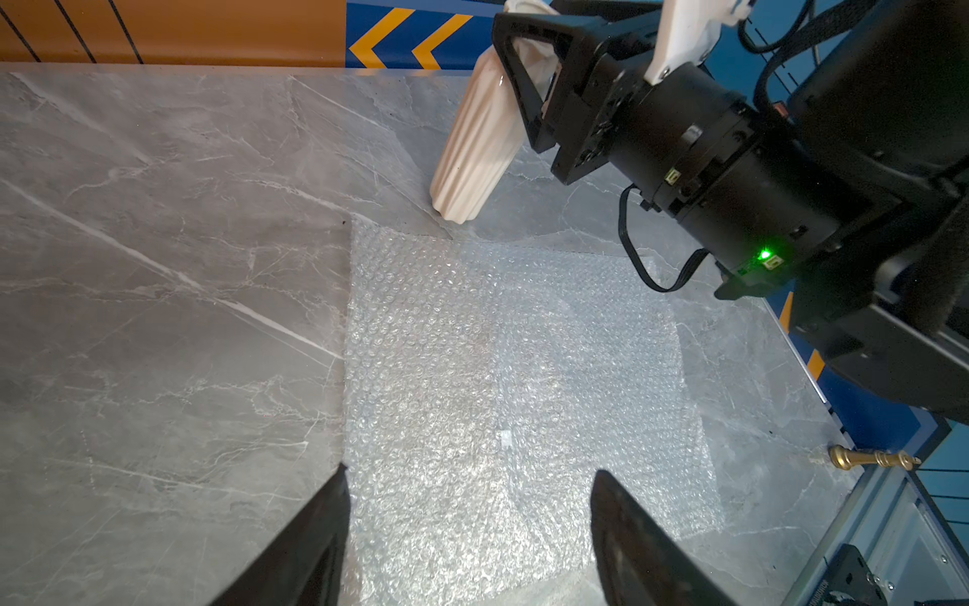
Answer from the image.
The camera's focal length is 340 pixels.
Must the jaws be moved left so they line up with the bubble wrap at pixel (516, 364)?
No.
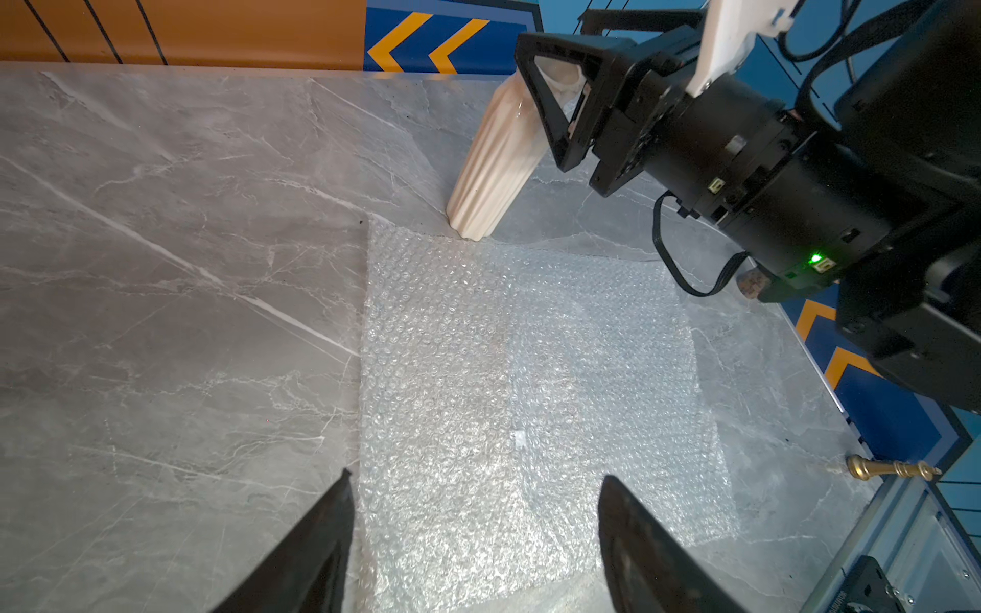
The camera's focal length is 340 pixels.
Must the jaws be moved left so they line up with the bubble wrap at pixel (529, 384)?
No.
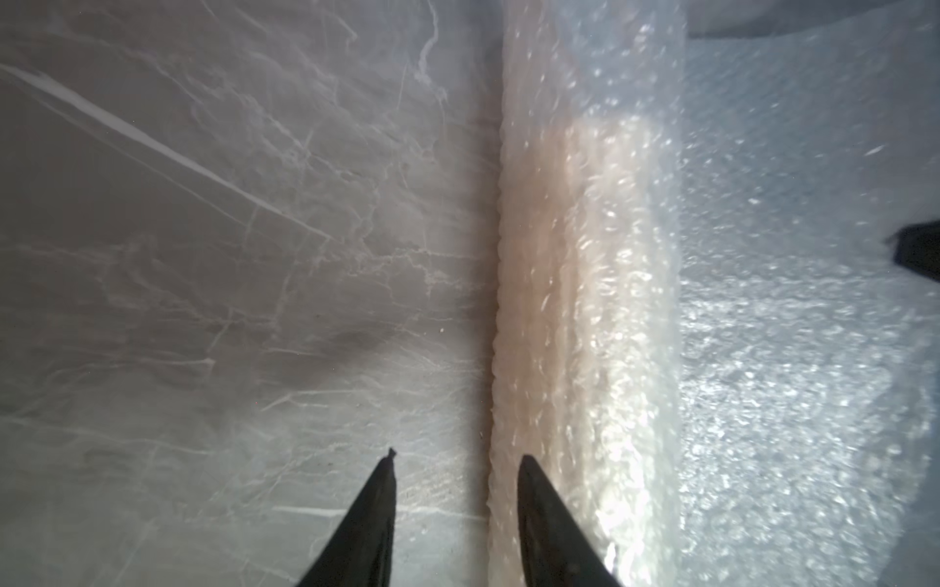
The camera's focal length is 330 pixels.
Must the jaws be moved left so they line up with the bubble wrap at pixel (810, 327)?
No.
